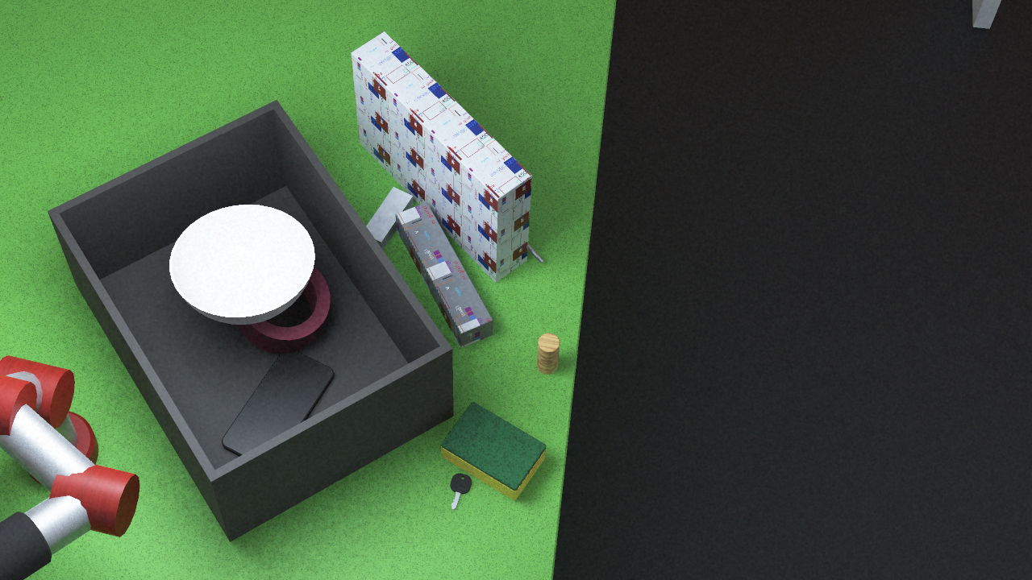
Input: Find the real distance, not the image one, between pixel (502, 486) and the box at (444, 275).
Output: The actual distance between pixel (502, 486) and the box at (444, 275) is close to 0.9 feet.
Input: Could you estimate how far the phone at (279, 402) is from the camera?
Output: Seen from the camera, the phone at (279, 402) lies at a depth of 6.8 feet.
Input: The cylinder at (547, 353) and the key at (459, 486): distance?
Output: The estimated distance from the key at (459, 486) to the cylinder at (547, 353) is 0.6 feet.
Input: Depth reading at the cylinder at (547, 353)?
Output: Looking through the camera, the cylinder at (547, 353) is about 6.7 feet away.
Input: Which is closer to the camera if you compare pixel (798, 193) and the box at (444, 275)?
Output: Looking at pixel (798, 193) and the box at (444, 275), the camera sits closer to the box at (444, 275).
